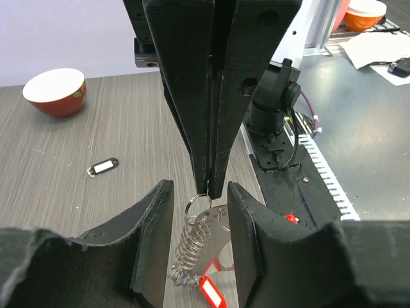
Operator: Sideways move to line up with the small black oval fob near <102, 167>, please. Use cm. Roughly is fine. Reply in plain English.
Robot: With respect to the gripper tips, the lateral displacement of the small black oval fob near <102, 167> is 17 centimeters left.
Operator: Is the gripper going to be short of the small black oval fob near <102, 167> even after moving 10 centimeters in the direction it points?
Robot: Yes
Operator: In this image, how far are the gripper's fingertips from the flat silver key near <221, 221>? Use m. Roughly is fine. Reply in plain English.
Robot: The flat silver key near <221, 221> is located 0.04 meters from the end effector's fingertips.
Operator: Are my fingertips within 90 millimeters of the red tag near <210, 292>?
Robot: No
